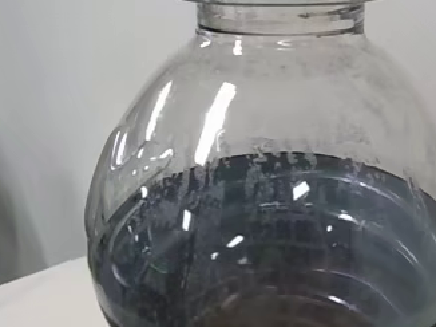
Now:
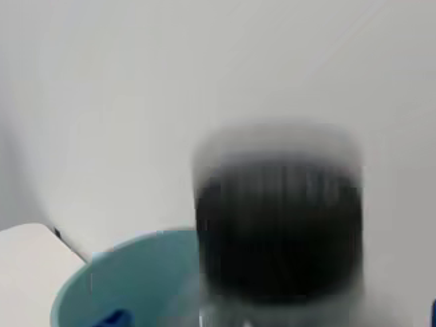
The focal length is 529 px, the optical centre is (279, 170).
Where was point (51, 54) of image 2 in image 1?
[110, 105]
